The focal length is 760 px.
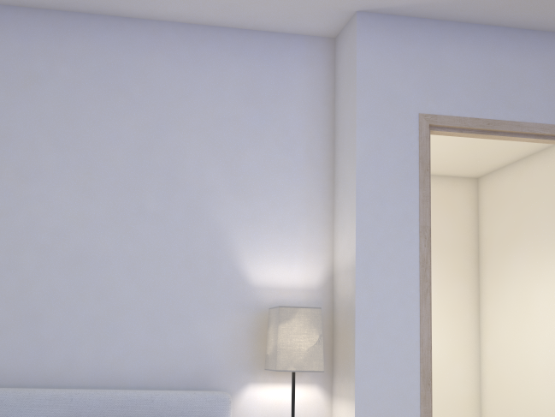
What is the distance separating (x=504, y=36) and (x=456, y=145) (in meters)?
2.04

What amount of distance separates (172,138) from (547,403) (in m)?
3.51

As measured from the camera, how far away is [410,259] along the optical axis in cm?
332

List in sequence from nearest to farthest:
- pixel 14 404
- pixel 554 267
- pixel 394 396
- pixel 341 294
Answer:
1. pixel 14 404
2. pixel 394 396
3. pixel 341 294
4. pixel 554 267

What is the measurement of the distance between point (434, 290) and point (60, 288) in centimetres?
386

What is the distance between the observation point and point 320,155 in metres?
3.63

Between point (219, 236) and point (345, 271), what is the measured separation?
1.94ft

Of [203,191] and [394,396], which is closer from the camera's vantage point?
[394,396]

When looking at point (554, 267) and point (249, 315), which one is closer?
point (249, 315)

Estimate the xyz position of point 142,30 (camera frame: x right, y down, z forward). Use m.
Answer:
(-0.62, -0.82, 3.52)

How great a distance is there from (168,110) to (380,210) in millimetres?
1061

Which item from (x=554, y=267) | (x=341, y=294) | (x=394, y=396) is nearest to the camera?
(x=394, y=396)

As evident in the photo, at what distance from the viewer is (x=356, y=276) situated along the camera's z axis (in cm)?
325

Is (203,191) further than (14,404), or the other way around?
(203,191)

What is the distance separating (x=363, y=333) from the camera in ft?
10.5

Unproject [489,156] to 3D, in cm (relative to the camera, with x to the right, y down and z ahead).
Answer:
(160, -39, 590)

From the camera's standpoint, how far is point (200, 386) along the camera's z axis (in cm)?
330

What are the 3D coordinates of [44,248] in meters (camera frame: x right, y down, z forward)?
(-1.01, 0.17, 3.24)

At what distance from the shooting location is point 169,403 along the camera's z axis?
10.1 feet

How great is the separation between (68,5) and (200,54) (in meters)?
0.63

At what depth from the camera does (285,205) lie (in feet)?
11.6

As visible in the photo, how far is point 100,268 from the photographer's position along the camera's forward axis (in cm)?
328

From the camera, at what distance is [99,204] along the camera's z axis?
3.33m
